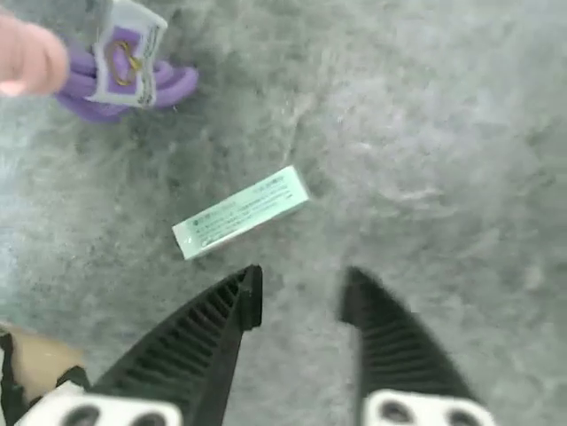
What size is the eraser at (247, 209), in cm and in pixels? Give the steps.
True size ≈ 6.4 cm
Endpoints: (178, 244), (302, 182)
Size in the image = √((302 - 178)² + (244 - 182)²) = 139 px
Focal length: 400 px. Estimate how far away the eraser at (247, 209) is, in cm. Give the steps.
Distance = focal length · true size / size in the image = 400 · 6.4 / 139 = 18.4 cm
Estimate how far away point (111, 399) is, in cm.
7.5
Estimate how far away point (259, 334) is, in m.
0.180
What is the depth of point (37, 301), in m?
0.202
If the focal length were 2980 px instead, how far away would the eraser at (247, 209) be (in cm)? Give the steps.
Distance = focal length · true size / size in the image = 2980 · 6.4 / 139 = 137.2 cm
